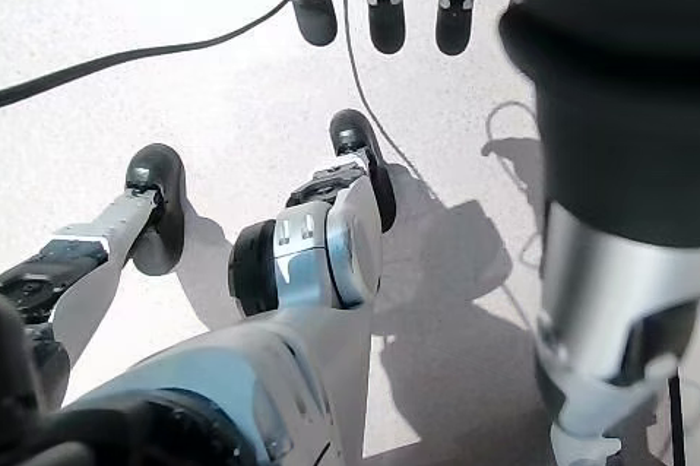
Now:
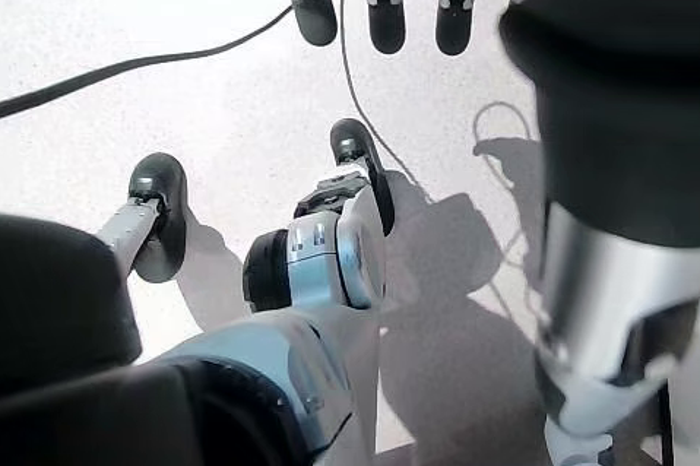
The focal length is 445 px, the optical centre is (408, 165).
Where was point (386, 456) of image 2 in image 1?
[387, 456]
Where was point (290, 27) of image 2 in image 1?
[289, 17]
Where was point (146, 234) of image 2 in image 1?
[142, 225]
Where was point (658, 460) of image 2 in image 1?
[668, 465]
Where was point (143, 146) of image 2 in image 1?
[141, 137]
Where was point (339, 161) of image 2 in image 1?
[339, 152]
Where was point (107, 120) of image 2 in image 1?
[105, 110]
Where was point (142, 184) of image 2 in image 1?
[139, 175]
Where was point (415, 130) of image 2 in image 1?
[418, 122]
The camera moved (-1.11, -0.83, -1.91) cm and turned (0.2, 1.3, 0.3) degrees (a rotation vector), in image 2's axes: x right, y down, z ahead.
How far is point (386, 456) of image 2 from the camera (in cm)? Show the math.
Match in image 1: (387, 456)
Lens distortion: small
Without the rotation = (387, 456) rotated by (-0.2, -1.3, -0.3) degrees = (378, 459)
Disparity in x = 378 - 386 = -8 px, too small to triangulate
Estimated depth ~ 77.2 cm
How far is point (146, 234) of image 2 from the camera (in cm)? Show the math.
Match in image 1: (142, 225)
Lens distortion: small
Without the rotation = (142, 225) rotated by (-0.2, -1.3, -0.3) degrees = (128, 229)
Disparity in x = 128 - 146 = -18 px
Pixels from centre = 128 - 408 = -280 px
Depth = (focal length * move right - pixels from centre * move ahead) / disparity = (445 * (-1.11) - (-280) * (-1.91)) / (-18) = (-493.95 - 534.8) / (-18) = -1028.75 / (-18) = 57.2 cm
